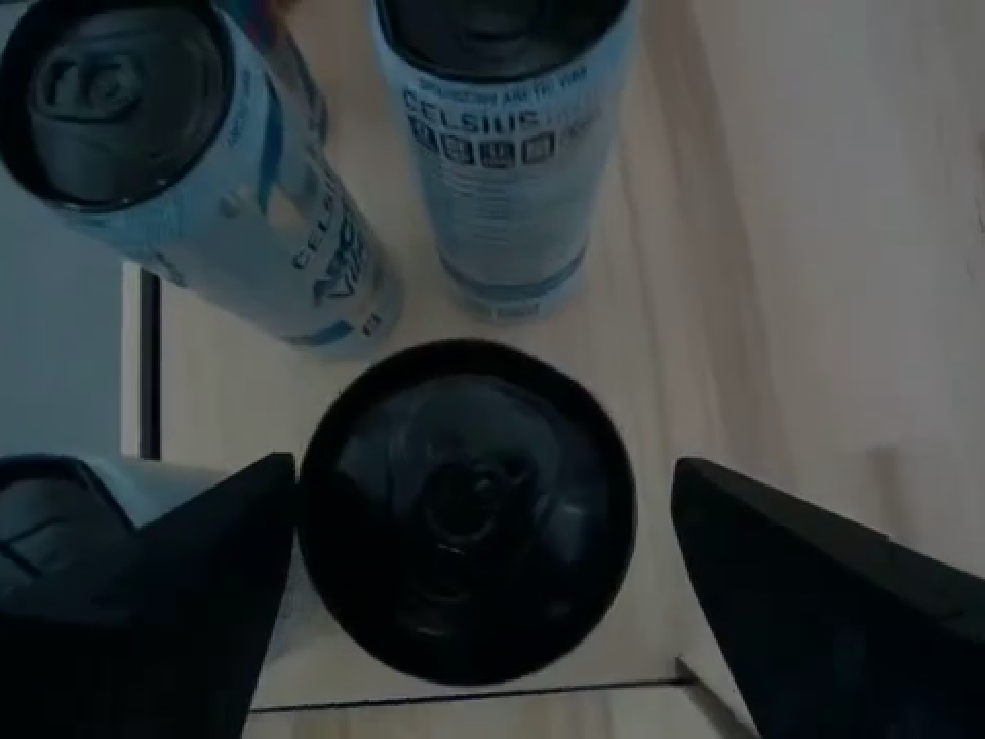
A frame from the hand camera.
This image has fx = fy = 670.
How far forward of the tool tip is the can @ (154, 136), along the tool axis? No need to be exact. Roughly 0.04 m.
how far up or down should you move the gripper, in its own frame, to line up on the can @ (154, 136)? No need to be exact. It's 0.06 m up.
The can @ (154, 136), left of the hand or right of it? The can @ (154, 136)? left.
